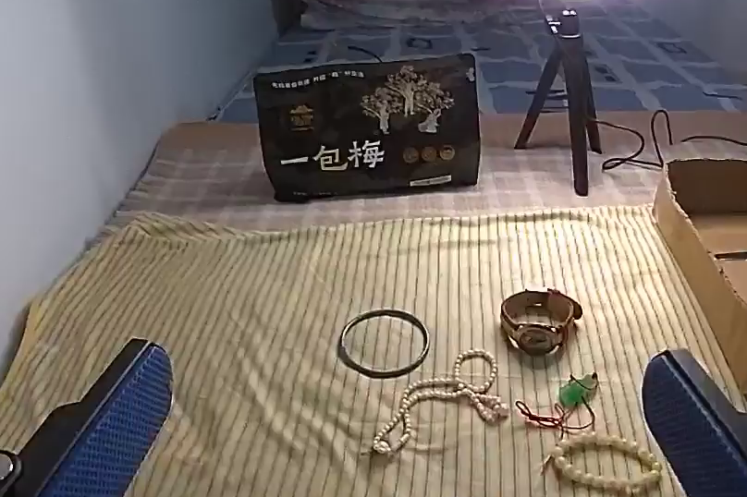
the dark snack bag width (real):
14 cm
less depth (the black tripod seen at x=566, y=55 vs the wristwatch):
the wristwatch
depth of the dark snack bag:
60 cm
